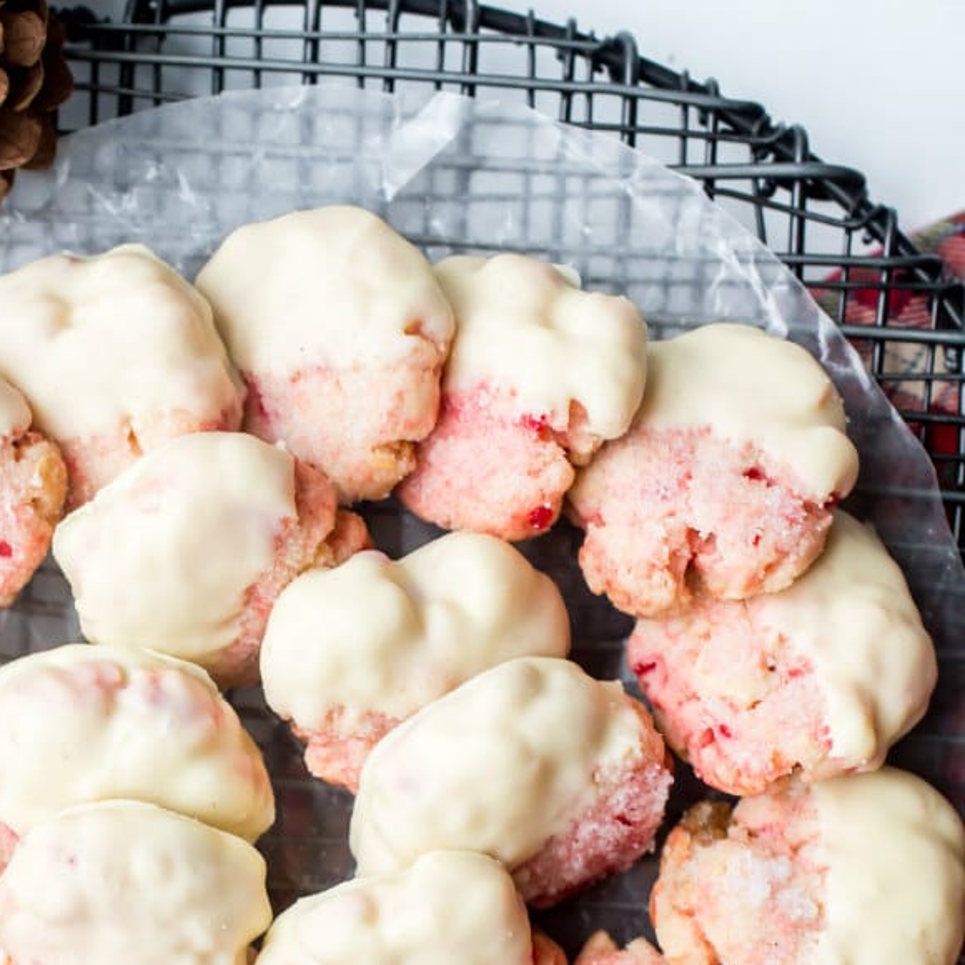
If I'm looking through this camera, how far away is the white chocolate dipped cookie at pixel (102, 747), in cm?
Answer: Its depth is about 42.6 cm.
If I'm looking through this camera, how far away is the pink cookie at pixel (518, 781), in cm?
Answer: Its depth is about 41.6 cm.
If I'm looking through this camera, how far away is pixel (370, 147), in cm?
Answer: Its depth is about 45.7 cm.
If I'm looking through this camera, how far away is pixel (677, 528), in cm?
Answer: Its depth is about 42.3 cm.
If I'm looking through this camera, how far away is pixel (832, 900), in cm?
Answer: Its depth is about 42.3 cm.
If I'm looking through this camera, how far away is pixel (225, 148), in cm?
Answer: Its depth is about 46.0 cm.
